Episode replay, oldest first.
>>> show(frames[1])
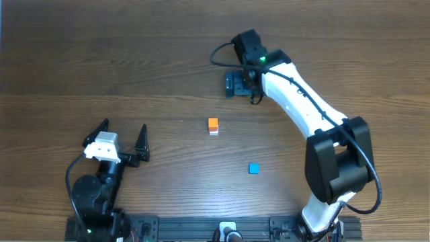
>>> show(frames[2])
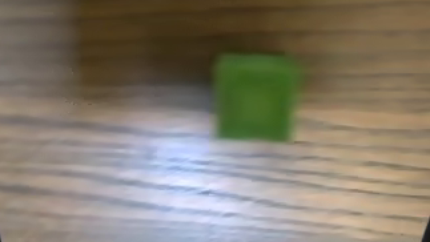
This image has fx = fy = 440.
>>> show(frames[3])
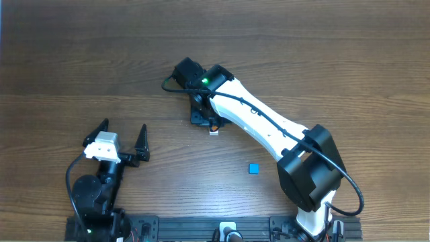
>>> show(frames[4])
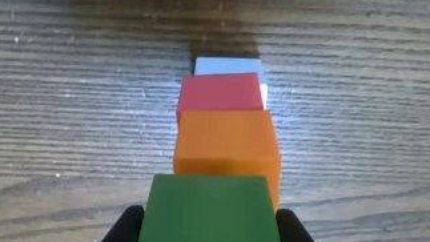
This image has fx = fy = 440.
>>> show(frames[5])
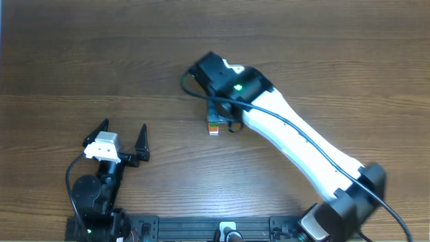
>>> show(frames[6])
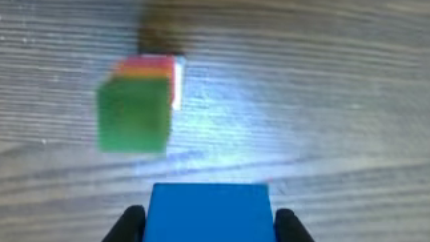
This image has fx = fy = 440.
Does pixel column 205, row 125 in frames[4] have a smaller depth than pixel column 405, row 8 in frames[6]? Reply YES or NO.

YES

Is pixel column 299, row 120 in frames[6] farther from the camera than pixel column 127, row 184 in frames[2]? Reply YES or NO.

YES

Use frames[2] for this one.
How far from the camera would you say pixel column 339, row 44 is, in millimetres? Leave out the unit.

167

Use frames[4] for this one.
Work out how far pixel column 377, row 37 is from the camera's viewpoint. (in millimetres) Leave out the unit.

169

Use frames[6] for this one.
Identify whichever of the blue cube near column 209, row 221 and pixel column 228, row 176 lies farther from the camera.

pixel column 228, row 176

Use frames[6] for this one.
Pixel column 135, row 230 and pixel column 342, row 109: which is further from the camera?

pixel column 342, row 109

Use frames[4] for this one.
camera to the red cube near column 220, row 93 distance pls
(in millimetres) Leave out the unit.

136

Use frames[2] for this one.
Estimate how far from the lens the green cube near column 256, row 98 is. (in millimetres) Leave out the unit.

145

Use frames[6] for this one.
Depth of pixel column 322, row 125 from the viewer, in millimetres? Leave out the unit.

273

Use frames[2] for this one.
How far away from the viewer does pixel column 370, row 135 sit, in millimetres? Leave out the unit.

176

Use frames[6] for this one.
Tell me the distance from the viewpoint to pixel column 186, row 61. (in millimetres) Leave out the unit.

263

